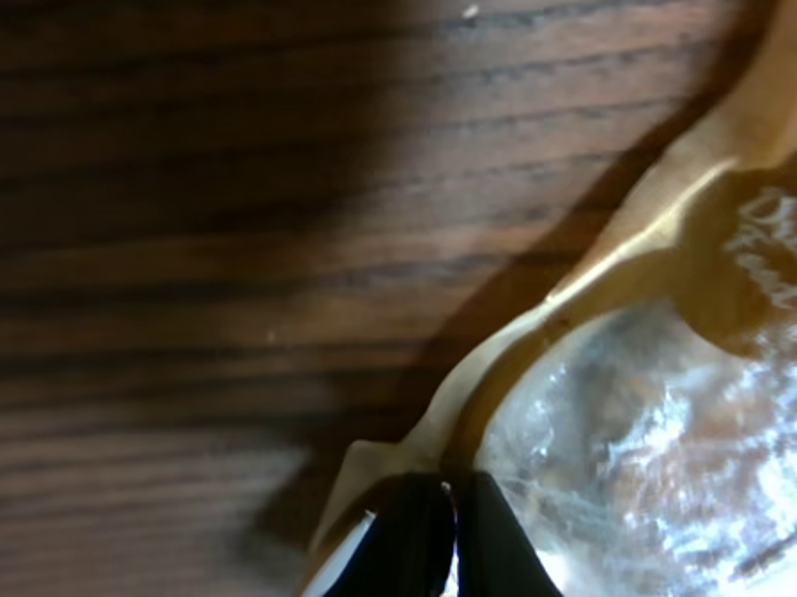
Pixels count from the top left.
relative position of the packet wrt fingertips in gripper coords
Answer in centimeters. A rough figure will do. right by 5, up by 1, forward by 1
